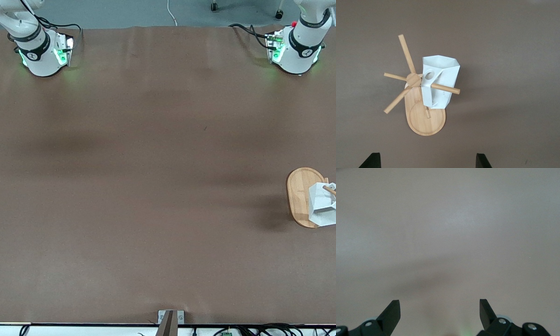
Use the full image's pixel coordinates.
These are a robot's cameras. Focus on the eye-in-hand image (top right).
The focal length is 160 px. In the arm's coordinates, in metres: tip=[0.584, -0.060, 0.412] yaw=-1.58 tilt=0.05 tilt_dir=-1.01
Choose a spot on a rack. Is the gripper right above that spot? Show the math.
Rack: at (426, 122)
Spot straight below the gripper: (430, 112)
Error right in the picture ~ -0.015 m
Error up in the picture ~ -0.033 m
Picture right, in the arm's axes = (cos(yaw), sin(yaw)) = (cos(-1.58), sin(-1.58)) = (-0.009, -1.000)
Picture up, in the arm's axes = (-sin(yaw), cos(yaw)) = (1.000, -0.009)
Move = error right * picture right + error up * picture up = -0.015 * (-0.009, -1.000) + (-0.033) * (1.000, -0.009) = (-0.033, 0.015) m
Goal = tip + move = (0.584, -0.060) + (-0.033, 0.015) = (0.551, -0.045) m
Distance to move = sqrt((-0.033)**2 + 0.015**2) = 0.036 m
Lined up (within 0.02 m)? 0.036 >= 0.02, so no
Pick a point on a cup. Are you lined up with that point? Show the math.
Cup: at (443, 68)
Spot straight below the gripper: (430, 112)
Error right in the picture ~ 0.029 m
Error up in the picture ~ 0.119 m
Picture right, in the arm's axes = (cos(yaw), sin(yaw)) = (cos(-1.58), sin(-1.58)) = (-0.009, -1.000)
Picture up, in the arm's axes = (-sin(yaw), cos(yaw)) = (1.000, -0.009)
Move = error right * picture right + error up * picture up = 0.029 * (-0.009, -1.000) + 0.119 * (1.000, -0.009) = (0.119, -0.030) m
Goal = tip + move = (0.584, -0.060) + (0.119, -0.030) = (0.703, -0.090) m
Distance to move = sqrt(0.119**2 + (-0.030)**2) = 0.123 m
Lined up (within 0.02 m)? 0.123 >= 0.02, so no
